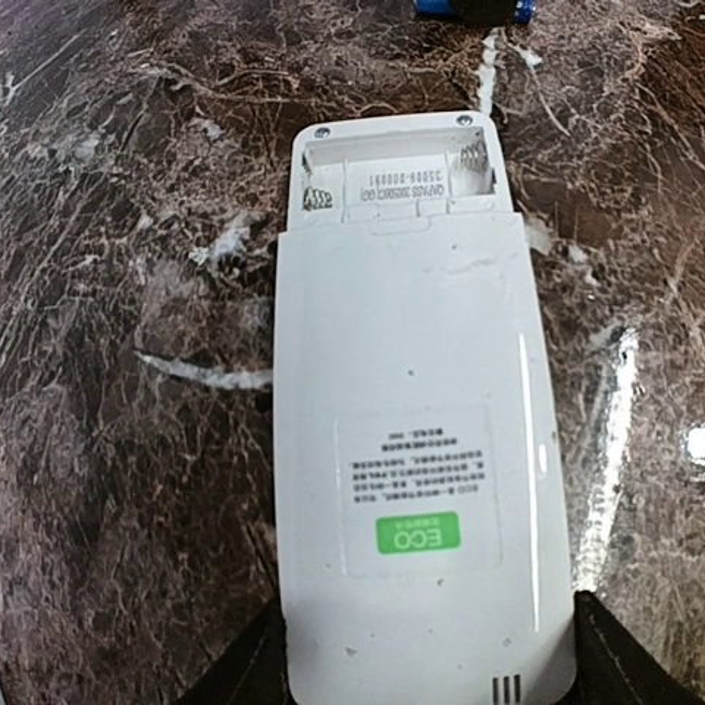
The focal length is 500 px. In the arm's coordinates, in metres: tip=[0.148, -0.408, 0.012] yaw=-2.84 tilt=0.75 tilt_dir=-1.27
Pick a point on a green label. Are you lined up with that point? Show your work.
Green label: at (428, 532)
Going straight down, the gripper lands at: (433, 621)
Error right in the image ≈ 0.000 m
Error up in the image ≈ 0.019 m
Image right, in the arm's axes = (cos(yaw), sin(yaw)) = (cos(-2.84), sin(-2.84)) = (-0.955, -0.297)
Image up, in the arm's axes = (-sin(yaw), cos(yaw)) = (0.297, -0.955)
Move = error right × image right + error up × image up = 0.000 × (-0.955, -0.297) + 0.019 × (0.297, -0.955) = (0.006, -0.018) m
Target = tip + move = (0.148, -0.408) + (0.006, -0.018) = (0.154, -0.426) m
Distance to move = √(0.006² + (-0.018)²) = 0.019 m
Lined up (within 0.02 m)? 0.019 < 0.02, so yes
